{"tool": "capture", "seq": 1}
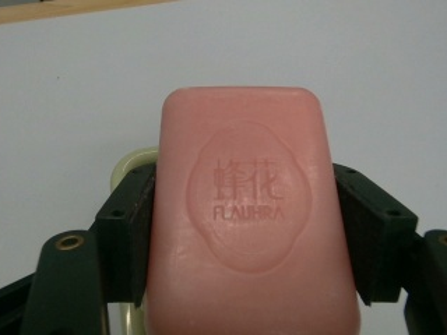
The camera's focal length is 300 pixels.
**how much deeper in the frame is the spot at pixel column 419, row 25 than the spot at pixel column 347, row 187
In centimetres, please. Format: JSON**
{"value_cm": 22.0}

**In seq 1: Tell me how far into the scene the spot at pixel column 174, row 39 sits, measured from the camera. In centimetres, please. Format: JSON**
{"value_cm": 26.8}

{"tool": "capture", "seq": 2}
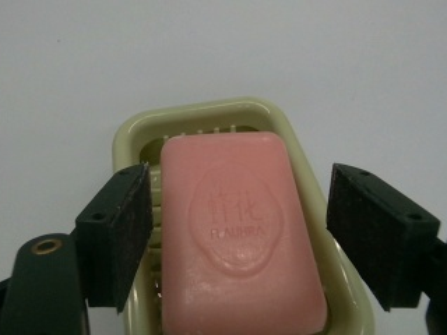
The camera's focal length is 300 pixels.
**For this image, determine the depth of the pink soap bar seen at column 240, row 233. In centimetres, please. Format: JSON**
{"value_cm": 7.9}

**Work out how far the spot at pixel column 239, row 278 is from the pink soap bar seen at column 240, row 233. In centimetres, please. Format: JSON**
{"value_cm": 1.1}

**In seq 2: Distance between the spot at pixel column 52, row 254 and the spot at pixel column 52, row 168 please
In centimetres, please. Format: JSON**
{"value_cm": 11.5}

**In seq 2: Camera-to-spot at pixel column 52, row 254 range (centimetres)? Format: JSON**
{"value_cm": 6.0}

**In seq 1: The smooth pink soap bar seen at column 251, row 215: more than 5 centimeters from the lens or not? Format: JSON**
{"value": true}

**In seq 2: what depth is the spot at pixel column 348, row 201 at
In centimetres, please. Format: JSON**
{"value_cm": 8.6}

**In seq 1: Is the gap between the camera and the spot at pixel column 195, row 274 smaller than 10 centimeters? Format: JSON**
{"value": true}

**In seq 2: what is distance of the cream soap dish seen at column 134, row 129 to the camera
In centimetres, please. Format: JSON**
{"value_cm": 13.5}

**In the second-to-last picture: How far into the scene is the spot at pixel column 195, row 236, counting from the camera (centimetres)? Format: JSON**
{"value_cm": 7.6}

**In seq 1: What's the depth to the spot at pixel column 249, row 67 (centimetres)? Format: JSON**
{"value_cm": 25.5}

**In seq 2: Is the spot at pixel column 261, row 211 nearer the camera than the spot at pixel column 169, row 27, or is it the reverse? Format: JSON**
{"value": "spot at pixel column 261, row 211"}

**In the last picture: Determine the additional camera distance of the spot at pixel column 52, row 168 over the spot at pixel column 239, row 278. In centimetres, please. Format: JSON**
{"value_cm": 8.5}

